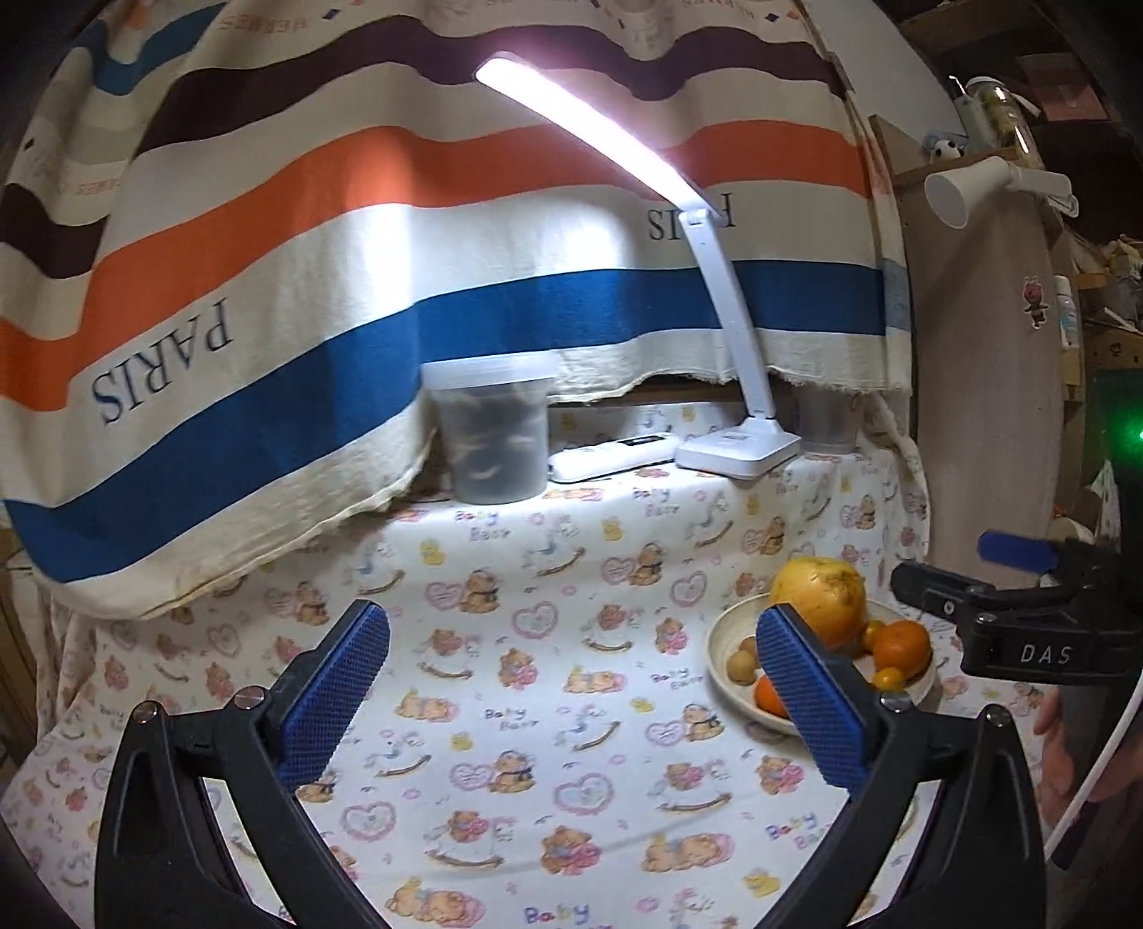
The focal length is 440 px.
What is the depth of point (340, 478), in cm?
24.3
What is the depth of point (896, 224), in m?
0.28
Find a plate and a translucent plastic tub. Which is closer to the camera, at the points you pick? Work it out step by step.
Plate: pixel (736, 624), depth ~ 35.2 cm
Translucent plastic tub: pixel (490, 401), depth ~ 29.4 cm
Comparison: 29.4 < 35.2
Closer: translucent plastic tub
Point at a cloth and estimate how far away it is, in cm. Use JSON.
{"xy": [259, 208], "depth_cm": 19.4}
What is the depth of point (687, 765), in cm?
22.2
